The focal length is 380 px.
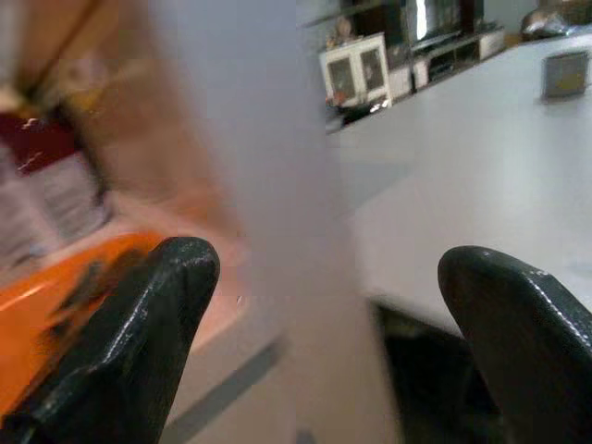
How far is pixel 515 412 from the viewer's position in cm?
7.4

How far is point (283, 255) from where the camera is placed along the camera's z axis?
0.246m

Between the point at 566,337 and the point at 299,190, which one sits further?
the point at 299,190

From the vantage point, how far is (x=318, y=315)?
28.0 centimetres

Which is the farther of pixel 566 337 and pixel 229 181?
pixel 229 181

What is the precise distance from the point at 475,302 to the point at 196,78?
16.7 centimetres

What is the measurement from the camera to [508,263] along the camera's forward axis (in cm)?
7.9

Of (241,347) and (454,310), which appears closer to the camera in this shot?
(454,310)

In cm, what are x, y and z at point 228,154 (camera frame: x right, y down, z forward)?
(-4.0, -3.8, 20.9)

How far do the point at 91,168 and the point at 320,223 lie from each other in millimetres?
348

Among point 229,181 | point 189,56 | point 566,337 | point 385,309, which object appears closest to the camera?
point 566,337

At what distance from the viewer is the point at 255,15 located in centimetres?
19.8

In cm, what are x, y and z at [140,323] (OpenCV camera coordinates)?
(-2.7, 1.7, 6.3)

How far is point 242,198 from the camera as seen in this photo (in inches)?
8.68

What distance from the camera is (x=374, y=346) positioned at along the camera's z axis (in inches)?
13.42

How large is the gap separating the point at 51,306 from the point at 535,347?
34.2 centimetres

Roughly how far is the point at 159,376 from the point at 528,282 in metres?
0.072

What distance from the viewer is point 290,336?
0.268 meters

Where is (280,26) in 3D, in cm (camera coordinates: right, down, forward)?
(-1.0, -10.9, 20.8)

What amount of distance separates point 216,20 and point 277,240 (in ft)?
0.417

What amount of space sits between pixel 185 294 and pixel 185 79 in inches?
5.61

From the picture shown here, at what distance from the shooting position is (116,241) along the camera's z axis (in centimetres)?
36.3

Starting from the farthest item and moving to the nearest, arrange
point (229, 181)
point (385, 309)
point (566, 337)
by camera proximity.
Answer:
point (385, 309), point (229, 181), point (566, 337)
